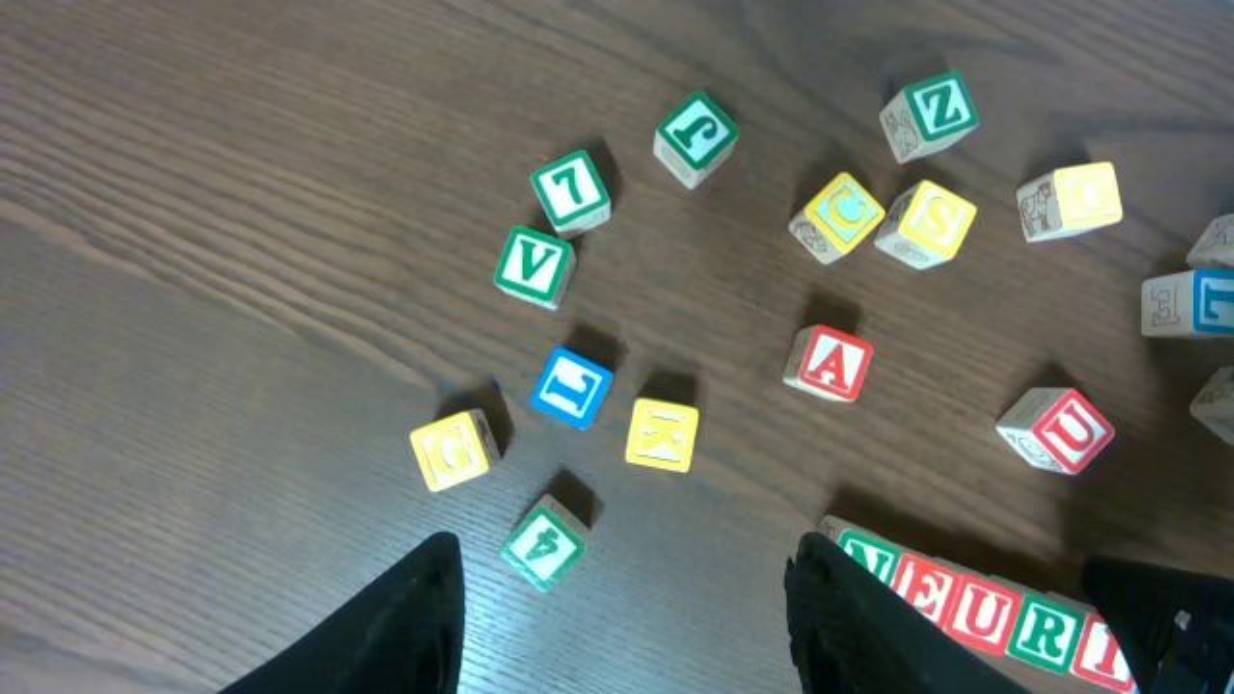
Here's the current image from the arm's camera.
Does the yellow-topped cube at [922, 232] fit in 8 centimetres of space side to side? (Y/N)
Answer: Y.
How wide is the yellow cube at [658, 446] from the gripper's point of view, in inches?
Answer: 1.2 inches.
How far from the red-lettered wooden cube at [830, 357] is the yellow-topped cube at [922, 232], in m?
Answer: 0.075 metres.
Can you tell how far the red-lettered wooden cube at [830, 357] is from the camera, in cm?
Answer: 29.5 centimetres.
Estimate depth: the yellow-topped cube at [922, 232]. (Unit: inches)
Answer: 11.7 inches.
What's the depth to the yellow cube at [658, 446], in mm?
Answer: 293 millimetres.
